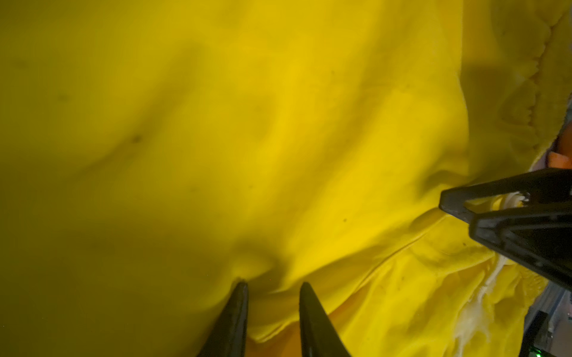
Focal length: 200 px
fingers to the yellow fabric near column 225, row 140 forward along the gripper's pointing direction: 21 mm.
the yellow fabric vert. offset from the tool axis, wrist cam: Up: 64 mm.
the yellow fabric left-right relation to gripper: Left.
